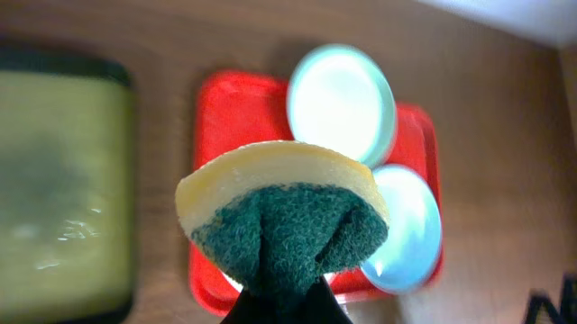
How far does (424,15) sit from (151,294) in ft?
2.202

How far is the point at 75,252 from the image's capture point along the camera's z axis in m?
0.298

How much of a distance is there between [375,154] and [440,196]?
0.573 feet

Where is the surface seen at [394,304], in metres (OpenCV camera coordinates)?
(0.166, 0.225, 0.460)

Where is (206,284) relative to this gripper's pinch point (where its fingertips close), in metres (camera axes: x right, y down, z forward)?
(-0.099, 0.113, 0.253)

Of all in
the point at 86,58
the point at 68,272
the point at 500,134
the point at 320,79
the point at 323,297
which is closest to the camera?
the point at 323,297

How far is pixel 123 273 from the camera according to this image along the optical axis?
313 mm

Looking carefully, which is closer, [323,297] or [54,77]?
[323,297]

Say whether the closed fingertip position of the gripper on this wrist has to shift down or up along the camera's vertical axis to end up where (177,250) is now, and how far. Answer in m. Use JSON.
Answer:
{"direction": "down", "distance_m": 0.070}

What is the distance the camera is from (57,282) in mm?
289

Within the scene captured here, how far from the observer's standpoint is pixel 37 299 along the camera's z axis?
0.281 m

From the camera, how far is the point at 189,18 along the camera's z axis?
38.8 cm

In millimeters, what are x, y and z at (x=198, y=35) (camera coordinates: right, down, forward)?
(-121, -170, 390)

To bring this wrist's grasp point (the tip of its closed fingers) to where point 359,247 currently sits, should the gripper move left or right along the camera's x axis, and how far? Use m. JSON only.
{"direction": "right", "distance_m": 0.020}

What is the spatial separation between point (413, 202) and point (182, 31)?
1.444ft

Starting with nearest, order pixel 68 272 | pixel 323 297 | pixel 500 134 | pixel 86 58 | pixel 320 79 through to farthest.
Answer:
pixel 323 297 → pixel 68 272 → pixel 86 58 → pixel 320 79 → pixel 500 134

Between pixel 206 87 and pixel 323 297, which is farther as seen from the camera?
pixel 206 87

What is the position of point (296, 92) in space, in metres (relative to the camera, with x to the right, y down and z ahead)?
(0.009, -0.097, 0.402)

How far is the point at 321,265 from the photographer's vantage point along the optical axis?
7.8 cm

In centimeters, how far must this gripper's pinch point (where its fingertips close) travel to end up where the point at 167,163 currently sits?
29.7

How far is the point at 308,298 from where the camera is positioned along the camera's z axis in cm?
6.4

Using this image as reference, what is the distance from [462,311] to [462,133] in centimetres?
33.6

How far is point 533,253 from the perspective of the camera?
62.8 centimetres

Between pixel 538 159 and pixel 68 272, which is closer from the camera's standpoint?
pixel 68 272

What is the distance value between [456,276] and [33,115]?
2.170 ft

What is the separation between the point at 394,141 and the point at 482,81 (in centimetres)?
31.8

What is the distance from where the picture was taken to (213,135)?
1.235ft
